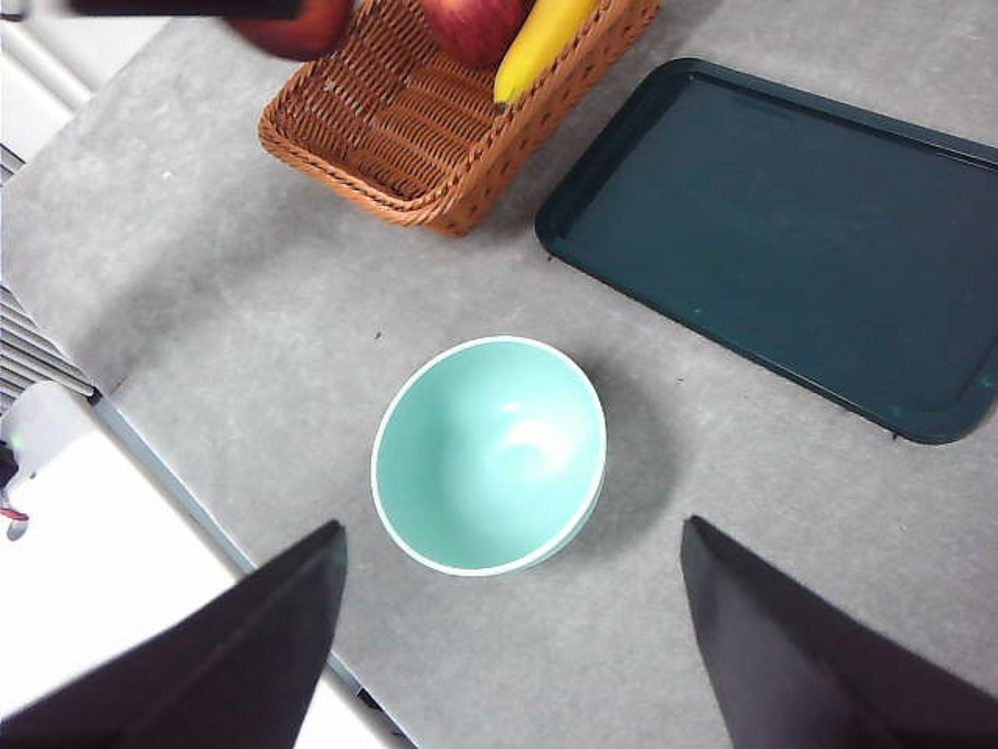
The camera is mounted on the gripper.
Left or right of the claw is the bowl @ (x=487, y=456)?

left

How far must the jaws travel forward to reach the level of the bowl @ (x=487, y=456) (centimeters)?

24.1

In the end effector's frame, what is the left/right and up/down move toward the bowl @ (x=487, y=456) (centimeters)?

left 1.4; down 11.2

